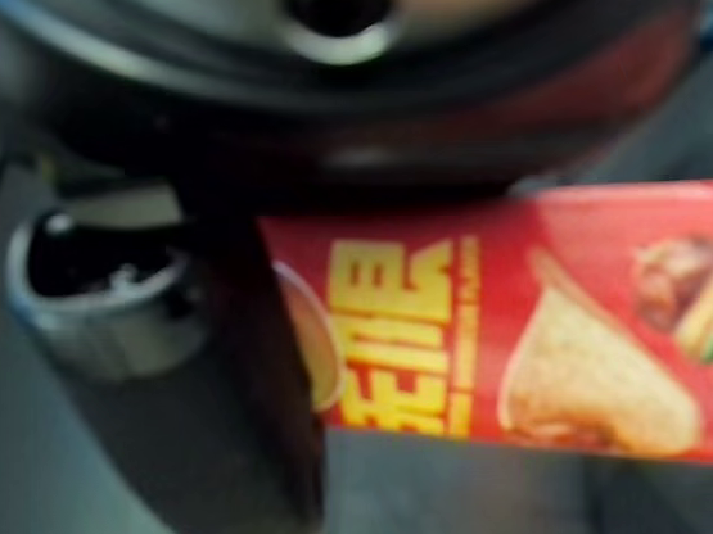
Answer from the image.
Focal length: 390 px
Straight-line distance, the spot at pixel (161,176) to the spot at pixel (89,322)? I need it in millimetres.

20 mm.

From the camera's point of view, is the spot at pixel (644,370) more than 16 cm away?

No.

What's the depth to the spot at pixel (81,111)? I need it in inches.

1.8 in.

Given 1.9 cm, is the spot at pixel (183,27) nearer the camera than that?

No.

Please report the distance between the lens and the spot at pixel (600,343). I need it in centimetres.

7.0 cm.

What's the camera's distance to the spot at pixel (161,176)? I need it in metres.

0.052 m.

